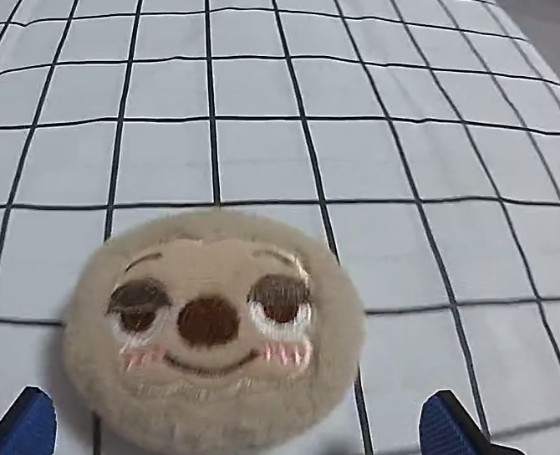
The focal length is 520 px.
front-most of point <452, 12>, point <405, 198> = point <405, 198>
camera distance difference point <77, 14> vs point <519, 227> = 6.2 cm
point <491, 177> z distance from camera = 21.0 cm
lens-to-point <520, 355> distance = 15.9 cm
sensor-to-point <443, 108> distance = 23.6 cm
